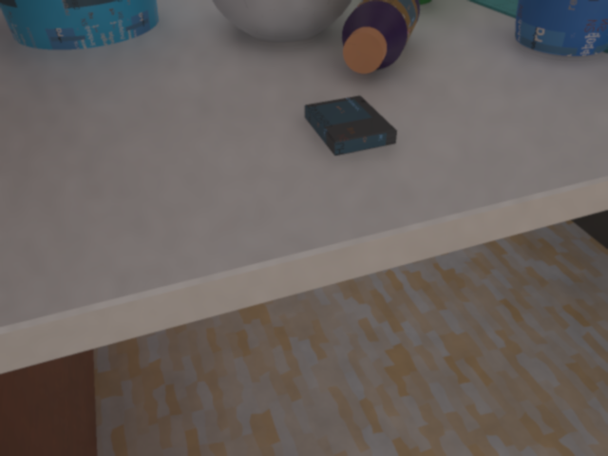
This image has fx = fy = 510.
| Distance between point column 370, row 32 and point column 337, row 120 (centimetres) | 8.5 cm |
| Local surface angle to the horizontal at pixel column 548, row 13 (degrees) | 87 degrees |
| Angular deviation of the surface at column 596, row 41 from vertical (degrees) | 9 degrees |
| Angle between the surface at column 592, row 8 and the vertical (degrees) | 1 degree |
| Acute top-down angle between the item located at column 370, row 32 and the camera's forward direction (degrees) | 19 degrees |
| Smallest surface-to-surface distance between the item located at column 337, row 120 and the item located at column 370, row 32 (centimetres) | 3.7 cm |
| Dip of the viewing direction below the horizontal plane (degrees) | 39 degrees |
